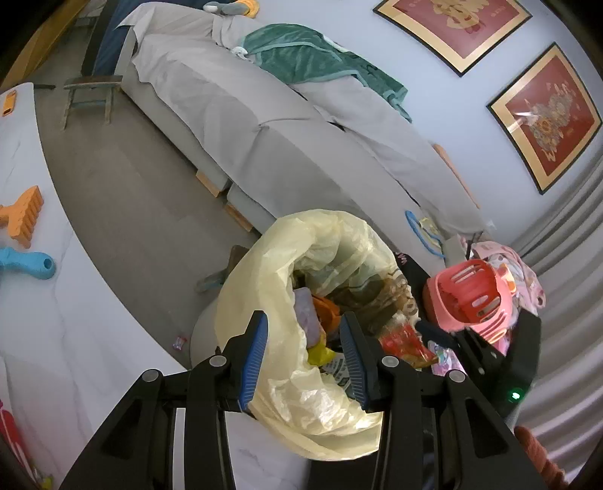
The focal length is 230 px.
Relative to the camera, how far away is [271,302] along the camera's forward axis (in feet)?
0.508

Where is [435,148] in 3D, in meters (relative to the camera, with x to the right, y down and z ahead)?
(0.755, -0.603, 1.055)

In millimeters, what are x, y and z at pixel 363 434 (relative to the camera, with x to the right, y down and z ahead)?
(51, 152, 149)

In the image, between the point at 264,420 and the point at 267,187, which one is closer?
the point at 264,420

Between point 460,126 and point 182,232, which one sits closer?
point 182,232

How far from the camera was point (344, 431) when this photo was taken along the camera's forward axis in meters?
0.143

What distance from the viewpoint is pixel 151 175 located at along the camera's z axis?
74.1 cm

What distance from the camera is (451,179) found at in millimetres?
1014

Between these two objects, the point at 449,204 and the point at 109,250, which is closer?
the point at 109,250

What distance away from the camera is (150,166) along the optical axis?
0.753 metres

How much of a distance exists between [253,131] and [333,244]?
575mm

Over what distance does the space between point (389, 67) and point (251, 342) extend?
60.72 inches

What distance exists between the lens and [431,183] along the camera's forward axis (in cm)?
104.2

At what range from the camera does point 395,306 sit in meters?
0.287

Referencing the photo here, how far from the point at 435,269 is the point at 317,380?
0.706 metres

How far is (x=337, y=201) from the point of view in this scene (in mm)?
647

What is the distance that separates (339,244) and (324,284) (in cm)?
6.5

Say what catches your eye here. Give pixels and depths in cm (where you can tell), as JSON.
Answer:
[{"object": "white table", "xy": [45, 320]}, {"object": "small wrapper", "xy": [179, 342], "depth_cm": 54.3}, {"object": "sofa", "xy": [286, 143], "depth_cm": 62.6}, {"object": "pink basket", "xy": [470, 297], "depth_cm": 43.6}]
